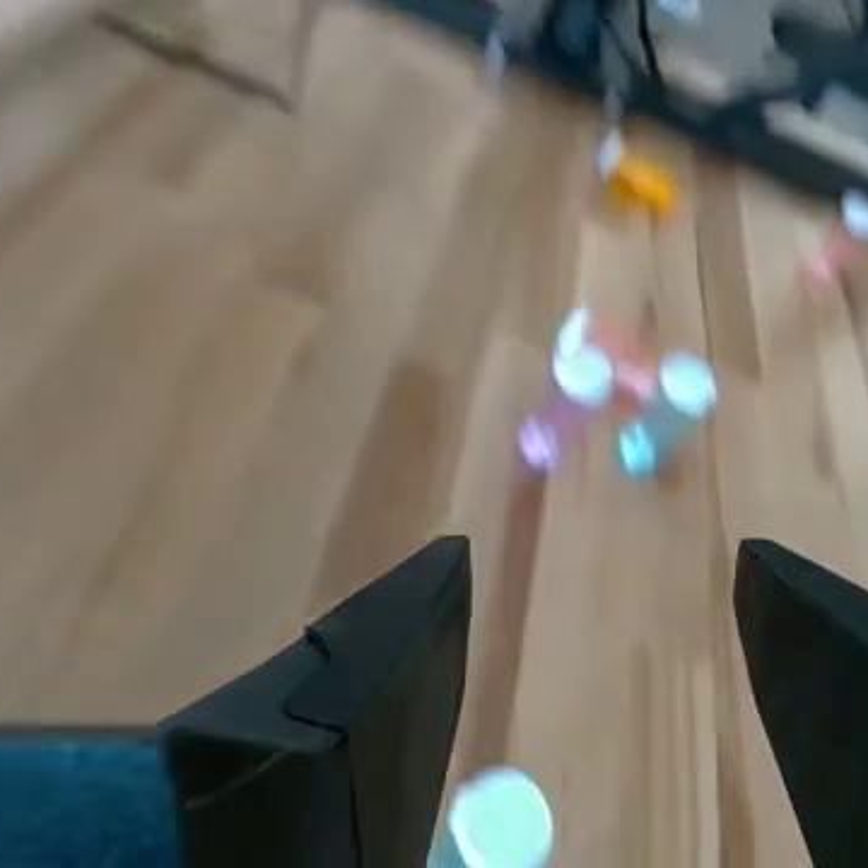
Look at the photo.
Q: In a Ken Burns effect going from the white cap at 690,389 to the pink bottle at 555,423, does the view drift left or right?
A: left
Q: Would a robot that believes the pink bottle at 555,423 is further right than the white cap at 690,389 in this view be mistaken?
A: yes
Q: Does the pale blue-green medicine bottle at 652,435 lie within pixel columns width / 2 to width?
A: yes
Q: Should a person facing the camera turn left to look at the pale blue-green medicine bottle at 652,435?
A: yes
